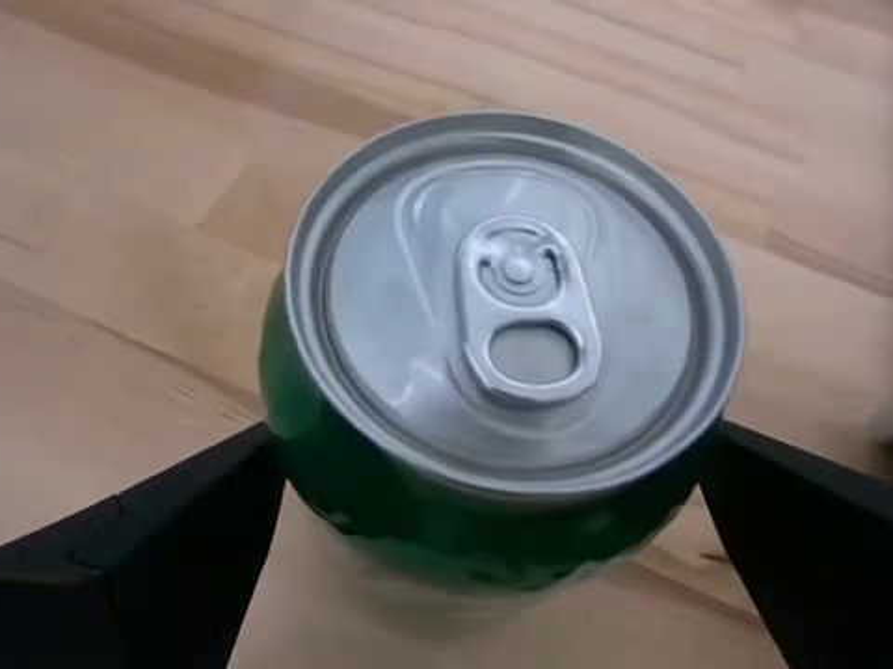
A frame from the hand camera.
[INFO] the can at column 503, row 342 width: 5.7 cm.
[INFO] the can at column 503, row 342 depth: 7.6 cm.
